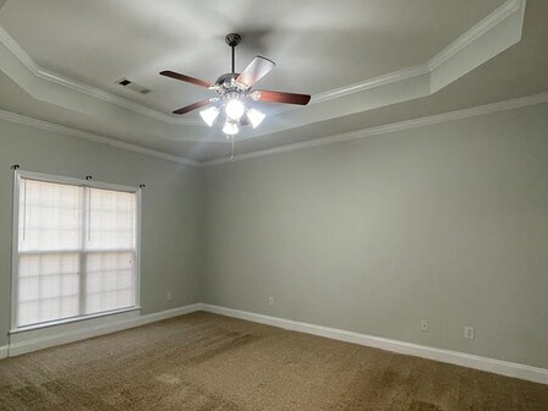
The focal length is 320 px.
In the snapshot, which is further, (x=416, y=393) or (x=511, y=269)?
(x=511, y=269)

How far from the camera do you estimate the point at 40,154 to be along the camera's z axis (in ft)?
11.7

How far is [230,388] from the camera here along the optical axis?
2.71 m

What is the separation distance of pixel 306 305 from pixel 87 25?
161 inches

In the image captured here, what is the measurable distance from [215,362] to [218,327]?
51.5 inches

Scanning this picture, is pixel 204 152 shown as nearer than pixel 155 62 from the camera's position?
No

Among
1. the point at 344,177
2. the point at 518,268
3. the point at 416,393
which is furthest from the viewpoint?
the point at 344,177

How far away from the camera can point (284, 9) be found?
2488mm

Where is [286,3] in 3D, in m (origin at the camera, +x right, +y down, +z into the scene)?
(0.06, -1.43, 2.43)

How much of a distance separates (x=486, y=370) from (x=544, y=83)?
281cm

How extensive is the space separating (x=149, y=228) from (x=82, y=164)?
136 centimetres

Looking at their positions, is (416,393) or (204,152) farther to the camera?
(204,152)

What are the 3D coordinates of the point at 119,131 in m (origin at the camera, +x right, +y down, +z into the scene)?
(-2.07, -0.96, 4.04)

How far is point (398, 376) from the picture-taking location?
3.22 metres

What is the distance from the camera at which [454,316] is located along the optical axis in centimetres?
370

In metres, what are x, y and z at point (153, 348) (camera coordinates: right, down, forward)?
(-1.49, 1.75, 3.58)

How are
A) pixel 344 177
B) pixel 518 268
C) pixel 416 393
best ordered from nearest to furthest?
pixel 416 393, pixel 518 268, pixel 344 177

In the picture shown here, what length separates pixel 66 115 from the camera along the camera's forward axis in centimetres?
348

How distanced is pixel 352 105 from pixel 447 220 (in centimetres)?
168

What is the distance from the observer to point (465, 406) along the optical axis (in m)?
2.70

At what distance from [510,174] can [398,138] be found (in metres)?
1.19

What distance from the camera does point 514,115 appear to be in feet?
12.0

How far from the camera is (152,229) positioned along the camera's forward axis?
4859 mm
